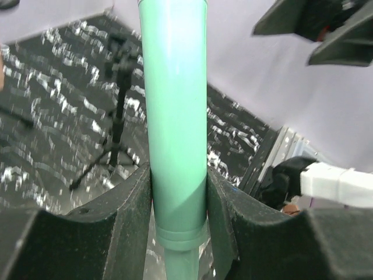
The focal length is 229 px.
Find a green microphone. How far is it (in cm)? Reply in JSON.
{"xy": [175, 117], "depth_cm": 11.2}
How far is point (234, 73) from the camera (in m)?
0.718
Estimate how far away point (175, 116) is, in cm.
11.2
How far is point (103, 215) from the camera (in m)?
0.066
